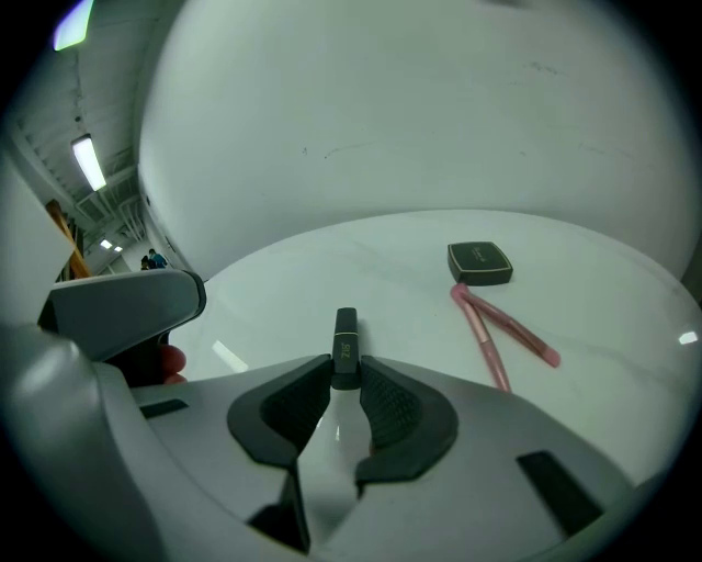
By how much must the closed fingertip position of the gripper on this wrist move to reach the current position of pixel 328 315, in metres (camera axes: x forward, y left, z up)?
(0.079, 0.017, 0.009)

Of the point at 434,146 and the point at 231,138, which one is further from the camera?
the point at 231,138

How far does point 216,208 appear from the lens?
2.328 feet

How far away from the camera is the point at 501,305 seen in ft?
0.420

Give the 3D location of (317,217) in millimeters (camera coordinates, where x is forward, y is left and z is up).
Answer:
(506, 100, 187)

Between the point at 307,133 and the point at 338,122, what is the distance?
0.093 m

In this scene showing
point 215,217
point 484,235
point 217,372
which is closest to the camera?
point 217,372

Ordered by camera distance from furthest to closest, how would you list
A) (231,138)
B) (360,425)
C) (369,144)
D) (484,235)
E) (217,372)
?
(231,138), (369,144), (484,235), (217,372), (360,425)

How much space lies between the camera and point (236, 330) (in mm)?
204

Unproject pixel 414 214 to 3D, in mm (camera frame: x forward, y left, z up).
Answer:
(354, -149, 143)

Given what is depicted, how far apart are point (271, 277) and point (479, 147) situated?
48.9cm

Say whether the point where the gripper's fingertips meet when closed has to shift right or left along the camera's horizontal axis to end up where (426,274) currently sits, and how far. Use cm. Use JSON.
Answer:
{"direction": "right", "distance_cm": 10.2}

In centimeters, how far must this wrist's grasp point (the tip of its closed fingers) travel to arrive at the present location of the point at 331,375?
1.5

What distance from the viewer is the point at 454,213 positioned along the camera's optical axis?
1.024 feet

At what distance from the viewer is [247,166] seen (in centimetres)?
47.8

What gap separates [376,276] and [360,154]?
0.314m

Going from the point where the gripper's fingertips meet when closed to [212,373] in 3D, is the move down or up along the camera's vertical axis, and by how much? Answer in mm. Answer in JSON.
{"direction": "down", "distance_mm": 67}

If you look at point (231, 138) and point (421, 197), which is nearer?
point (421, 197)

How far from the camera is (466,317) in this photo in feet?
0.437

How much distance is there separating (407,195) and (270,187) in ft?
1.473

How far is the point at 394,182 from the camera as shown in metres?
0.353

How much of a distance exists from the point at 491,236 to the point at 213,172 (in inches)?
39.70

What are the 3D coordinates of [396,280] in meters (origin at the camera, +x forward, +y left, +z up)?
(0.201, -0.059, -0.005)

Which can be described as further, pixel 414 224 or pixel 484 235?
pixel 414 224

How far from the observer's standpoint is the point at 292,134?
1.181 ft

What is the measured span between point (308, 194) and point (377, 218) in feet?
0.762

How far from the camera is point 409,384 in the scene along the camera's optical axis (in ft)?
0.226
